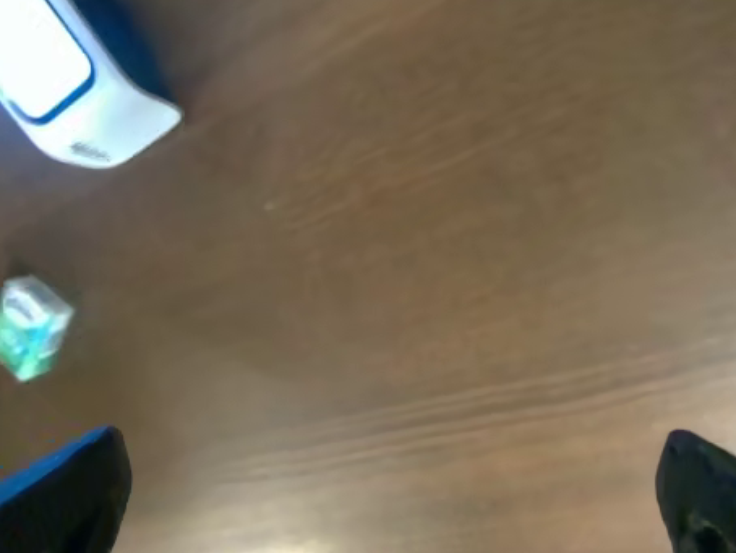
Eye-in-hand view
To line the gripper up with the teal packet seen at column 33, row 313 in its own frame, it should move 29cm left and 14cm down.
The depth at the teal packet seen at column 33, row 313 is 43cm.
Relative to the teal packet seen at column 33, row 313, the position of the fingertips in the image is lower.
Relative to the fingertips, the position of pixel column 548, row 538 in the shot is lower.
